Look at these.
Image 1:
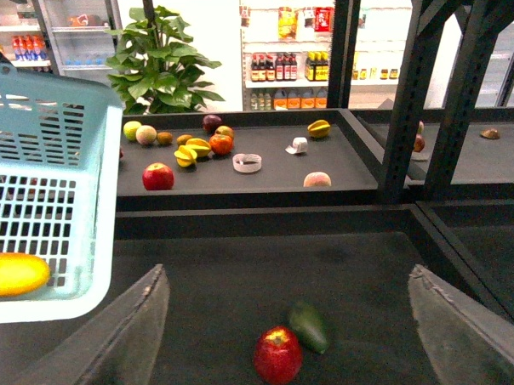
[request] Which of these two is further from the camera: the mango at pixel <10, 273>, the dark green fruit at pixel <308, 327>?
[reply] dark green fruit
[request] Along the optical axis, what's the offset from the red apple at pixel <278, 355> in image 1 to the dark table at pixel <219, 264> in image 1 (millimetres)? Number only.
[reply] 265
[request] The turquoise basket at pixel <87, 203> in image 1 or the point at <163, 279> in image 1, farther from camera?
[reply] turquoise basket at pixel <87, 203> in image 1
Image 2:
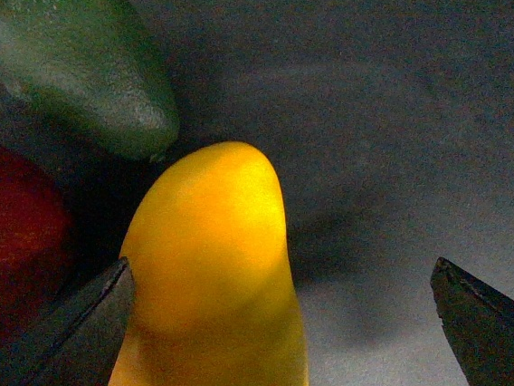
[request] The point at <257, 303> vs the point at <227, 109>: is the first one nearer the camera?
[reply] yep
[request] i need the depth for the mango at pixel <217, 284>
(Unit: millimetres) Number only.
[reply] 97
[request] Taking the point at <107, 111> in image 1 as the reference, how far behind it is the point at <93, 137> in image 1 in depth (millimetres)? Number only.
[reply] 72
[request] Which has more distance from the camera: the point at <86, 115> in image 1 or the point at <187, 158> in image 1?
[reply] point at <187, 158> in image 1
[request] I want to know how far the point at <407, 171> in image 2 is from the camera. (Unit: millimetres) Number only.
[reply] 156
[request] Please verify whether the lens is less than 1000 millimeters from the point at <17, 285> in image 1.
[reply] yep
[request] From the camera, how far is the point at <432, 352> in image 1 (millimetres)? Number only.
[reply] 85
